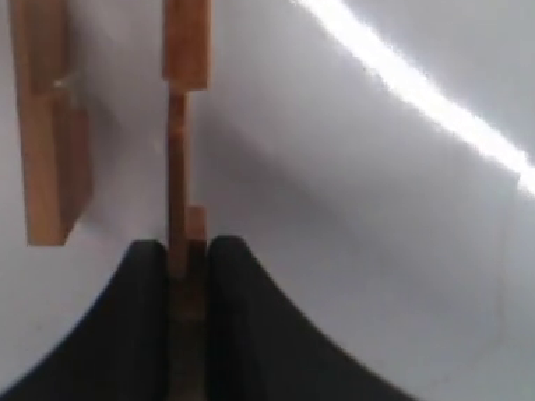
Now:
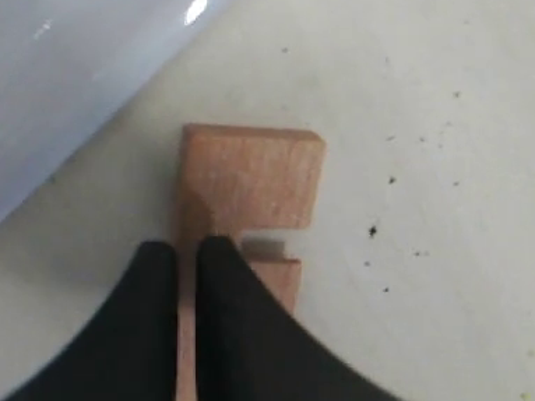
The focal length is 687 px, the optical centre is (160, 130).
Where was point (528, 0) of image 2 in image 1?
out of view
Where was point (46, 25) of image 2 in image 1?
out of view
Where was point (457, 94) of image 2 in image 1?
out of view
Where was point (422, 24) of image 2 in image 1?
out of view
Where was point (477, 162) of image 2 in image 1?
out of view
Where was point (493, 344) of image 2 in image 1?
out of view
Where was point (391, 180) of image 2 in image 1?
out of view
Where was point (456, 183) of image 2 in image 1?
out of view
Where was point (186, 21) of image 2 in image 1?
out of view
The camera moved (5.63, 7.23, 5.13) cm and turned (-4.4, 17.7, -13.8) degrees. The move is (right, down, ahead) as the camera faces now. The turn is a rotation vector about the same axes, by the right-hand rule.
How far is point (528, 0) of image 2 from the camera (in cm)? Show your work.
In image 1: out of view, so can't triangulate
Depth: about 12.9 cm
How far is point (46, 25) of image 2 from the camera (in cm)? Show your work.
In image 1: out of view, so can't triangulate
Depth: about 11.3 cm
